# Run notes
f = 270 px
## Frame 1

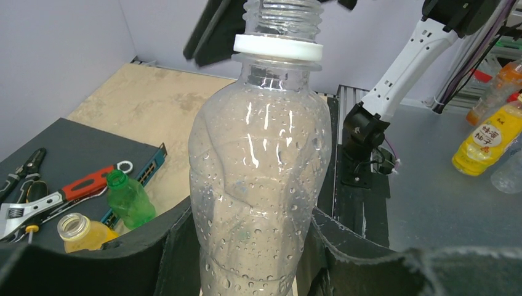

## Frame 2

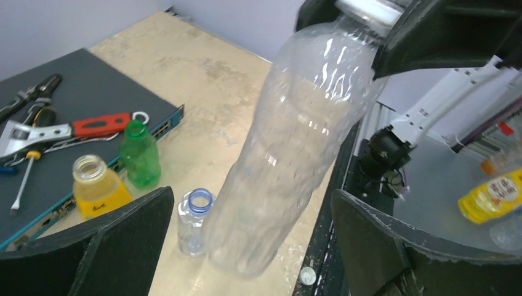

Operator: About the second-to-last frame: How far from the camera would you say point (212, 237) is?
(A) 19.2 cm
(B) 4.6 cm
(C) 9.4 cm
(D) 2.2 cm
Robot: C
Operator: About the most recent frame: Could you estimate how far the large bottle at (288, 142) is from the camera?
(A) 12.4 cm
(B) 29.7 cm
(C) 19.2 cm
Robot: A
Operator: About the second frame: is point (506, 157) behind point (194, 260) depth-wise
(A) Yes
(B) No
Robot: A
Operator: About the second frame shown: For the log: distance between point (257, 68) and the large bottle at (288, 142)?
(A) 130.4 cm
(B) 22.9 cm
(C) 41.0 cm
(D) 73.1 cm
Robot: D
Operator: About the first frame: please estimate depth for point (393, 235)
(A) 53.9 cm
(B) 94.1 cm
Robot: A
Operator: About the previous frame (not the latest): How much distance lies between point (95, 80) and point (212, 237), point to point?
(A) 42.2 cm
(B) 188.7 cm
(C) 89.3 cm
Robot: C
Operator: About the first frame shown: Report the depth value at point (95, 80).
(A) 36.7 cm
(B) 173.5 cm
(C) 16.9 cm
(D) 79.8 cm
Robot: D
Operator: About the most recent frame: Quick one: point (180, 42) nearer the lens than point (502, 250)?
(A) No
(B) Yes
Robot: A
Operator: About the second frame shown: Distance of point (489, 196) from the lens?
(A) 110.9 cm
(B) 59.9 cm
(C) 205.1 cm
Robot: B
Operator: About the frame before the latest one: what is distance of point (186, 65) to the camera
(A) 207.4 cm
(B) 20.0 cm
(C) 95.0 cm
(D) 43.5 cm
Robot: C
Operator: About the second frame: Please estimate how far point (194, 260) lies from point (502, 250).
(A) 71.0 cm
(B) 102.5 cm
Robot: A
